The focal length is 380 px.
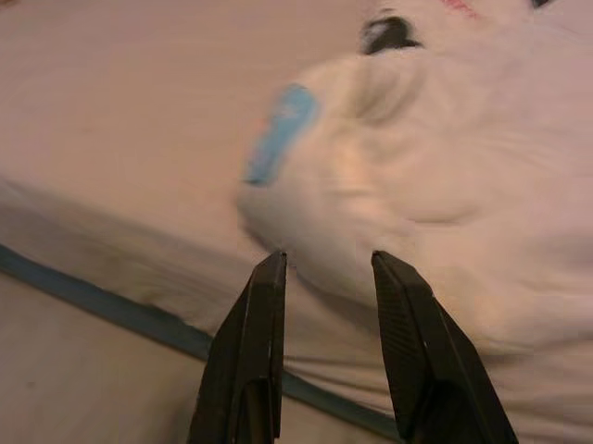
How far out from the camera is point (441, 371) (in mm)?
69

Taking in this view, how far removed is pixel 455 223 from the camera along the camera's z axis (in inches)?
12.40

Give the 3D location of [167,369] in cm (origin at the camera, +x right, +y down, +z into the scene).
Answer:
(-28.4, 33.2, 82.5)

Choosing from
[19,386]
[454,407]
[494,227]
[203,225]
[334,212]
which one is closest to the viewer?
[454,407]

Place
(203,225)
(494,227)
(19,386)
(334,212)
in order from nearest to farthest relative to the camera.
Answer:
(334,212), (494,227), (203,225), (19,386)

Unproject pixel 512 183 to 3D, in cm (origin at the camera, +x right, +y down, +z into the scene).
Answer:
(19.7, -3.2, 34.3)

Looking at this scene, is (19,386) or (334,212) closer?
(334,212)

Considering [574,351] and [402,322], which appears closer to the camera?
[402,322]

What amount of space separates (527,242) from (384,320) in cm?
24.2

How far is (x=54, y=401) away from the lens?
0.801 meters

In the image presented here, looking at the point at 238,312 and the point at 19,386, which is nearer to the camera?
the point at 238,312

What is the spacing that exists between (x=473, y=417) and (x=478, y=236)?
0.261 m

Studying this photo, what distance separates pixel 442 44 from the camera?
0.538 m

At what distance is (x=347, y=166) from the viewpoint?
23.7 centimetres

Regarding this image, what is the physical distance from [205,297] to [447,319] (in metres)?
0.355

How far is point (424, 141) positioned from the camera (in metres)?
0.387

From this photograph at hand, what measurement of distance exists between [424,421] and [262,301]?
0.134 ft

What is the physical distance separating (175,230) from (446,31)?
496 mm

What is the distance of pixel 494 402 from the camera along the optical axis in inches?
2.58

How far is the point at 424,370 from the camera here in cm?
7.1

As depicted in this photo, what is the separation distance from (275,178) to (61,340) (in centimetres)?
85.3

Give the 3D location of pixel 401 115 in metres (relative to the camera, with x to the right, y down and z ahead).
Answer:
(0.115, -0.113, 0.412)

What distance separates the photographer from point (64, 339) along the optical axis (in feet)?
2.815
